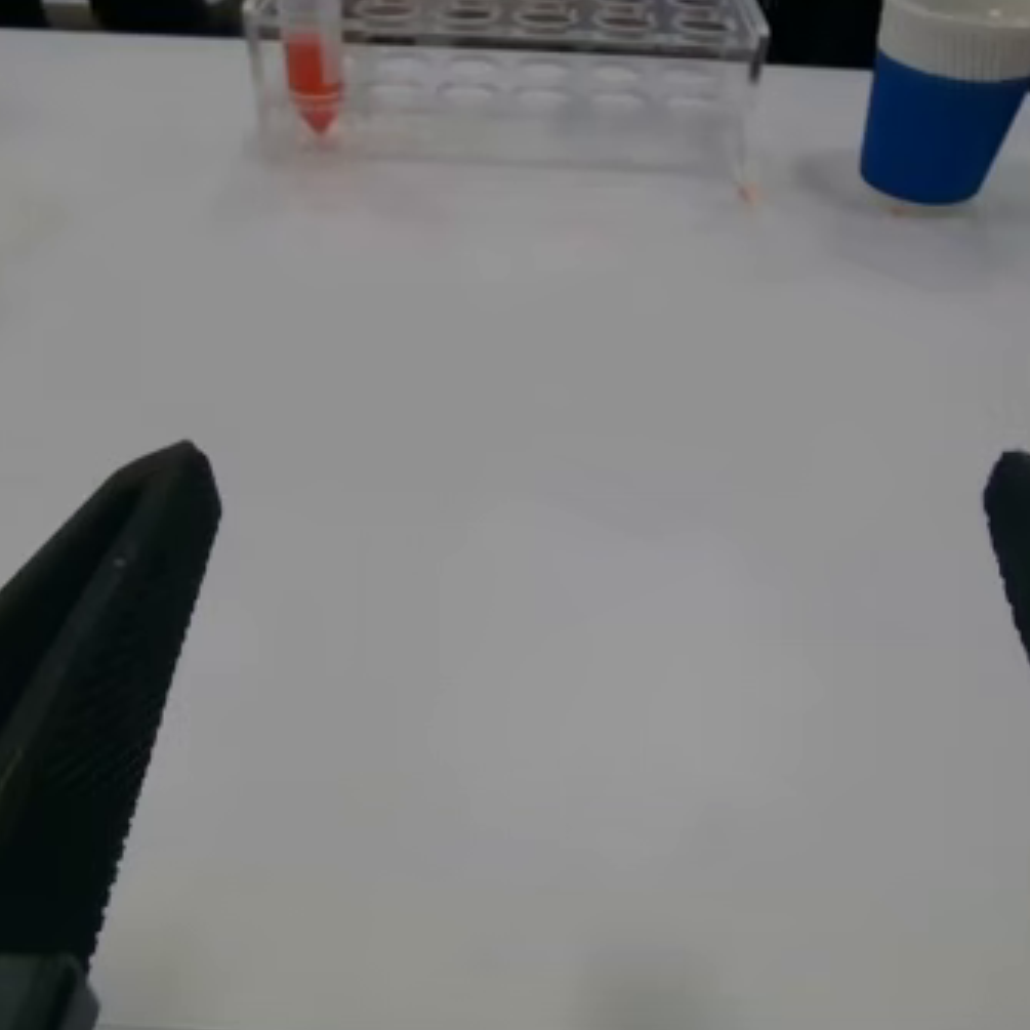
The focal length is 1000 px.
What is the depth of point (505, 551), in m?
0.311
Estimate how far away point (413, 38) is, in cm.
49.3
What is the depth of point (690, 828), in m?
0.246
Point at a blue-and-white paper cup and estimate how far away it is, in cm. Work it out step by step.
Location: (970, 32)
Endpoints: (875, 79), (1021, 99)
Size in the image = sqrt((1021 - 875)^2 + (99 - 79)^2) = 147 px
Actual size: about 6.3 cm
Distance from the camera = focal length * actual size / size in the image = 1000 * 6.3 / 147 = 42.9 cm
